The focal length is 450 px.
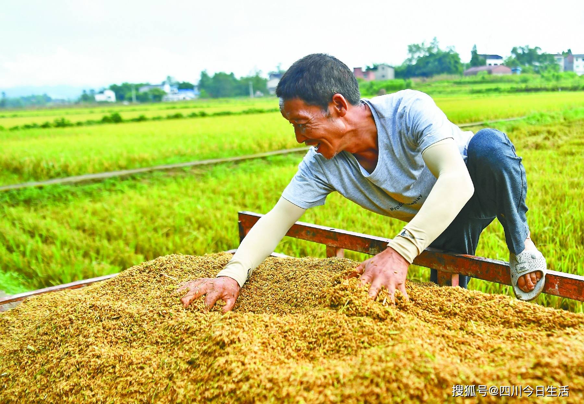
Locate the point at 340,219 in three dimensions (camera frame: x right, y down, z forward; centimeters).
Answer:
(36, 13, 336)

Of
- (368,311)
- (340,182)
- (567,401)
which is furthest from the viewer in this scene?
(340,182)

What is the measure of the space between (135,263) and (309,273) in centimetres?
159

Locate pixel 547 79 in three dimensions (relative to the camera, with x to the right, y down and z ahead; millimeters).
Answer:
(11938, -5737, 21125)

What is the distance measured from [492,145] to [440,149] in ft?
0.95

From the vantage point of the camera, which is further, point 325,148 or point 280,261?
point 280,261

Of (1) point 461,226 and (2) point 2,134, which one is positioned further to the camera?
(2) point 2,134

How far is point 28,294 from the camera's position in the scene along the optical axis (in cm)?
197

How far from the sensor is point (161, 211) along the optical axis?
3.88 m

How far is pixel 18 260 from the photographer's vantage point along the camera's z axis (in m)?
2.92

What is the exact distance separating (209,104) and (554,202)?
3070cm

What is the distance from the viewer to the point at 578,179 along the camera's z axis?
4055mm

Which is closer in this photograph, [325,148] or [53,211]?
[325,148]

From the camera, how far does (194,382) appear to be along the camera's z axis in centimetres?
106

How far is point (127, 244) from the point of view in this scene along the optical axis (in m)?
3.29

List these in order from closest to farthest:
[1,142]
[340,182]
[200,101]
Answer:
[340,182], [1,142], [200,101]

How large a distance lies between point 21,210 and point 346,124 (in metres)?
3.88

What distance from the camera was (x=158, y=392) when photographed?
1090 mm

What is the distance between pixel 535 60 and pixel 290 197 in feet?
51.5

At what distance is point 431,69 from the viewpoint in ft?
39.8

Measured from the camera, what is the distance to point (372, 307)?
1142mm

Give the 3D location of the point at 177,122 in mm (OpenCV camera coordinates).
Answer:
(-3744, -2595, 14742)

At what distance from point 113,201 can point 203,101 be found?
36.6 m
